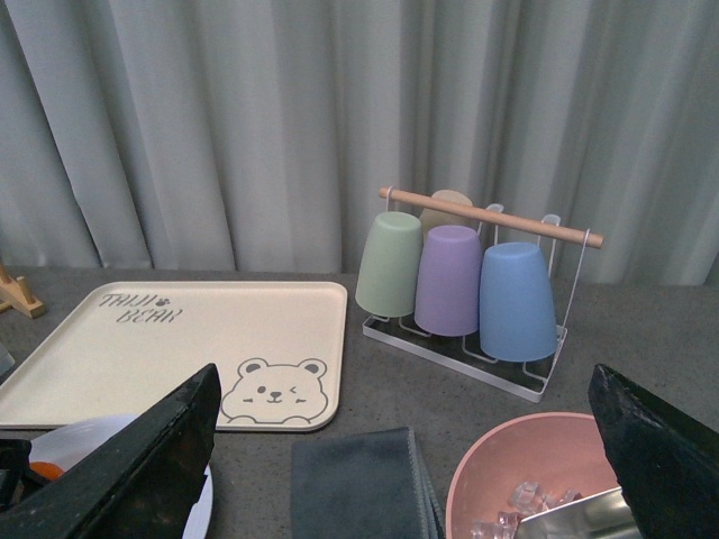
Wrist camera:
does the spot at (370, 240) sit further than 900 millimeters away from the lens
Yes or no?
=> no
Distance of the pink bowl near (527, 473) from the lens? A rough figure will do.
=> The camera is 346 millimeters from the pink bowl near (527, 473).
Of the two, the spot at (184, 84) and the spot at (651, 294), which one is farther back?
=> The spot at (651, 294) sits farther back.
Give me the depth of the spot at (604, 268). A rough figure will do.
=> 697 millimeters, roughly.
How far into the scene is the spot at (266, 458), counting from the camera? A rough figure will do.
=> That's 421 millimeters.
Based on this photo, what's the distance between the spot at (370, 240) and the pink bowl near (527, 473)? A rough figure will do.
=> Roughly 281 millimeters in a straight line.
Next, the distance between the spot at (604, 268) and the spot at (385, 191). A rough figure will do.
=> It comes to 394 millimeters.
